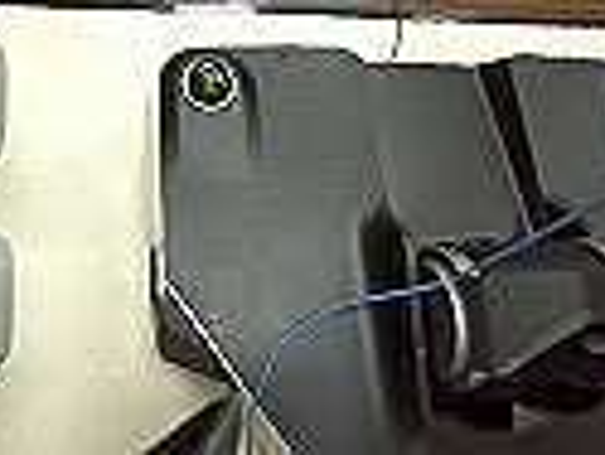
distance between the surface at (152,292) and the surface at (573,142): 52.1 cm
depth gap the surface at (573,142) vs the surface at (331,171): 8.5 cm
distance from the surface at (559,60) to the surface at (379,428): 50.6 cm
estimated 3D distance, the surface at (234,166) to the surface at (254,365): 19.3 cm
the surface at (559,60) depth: 56.8 cm
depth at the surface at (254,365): 39.9 cm
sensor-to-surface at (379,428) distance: 40.2 cm
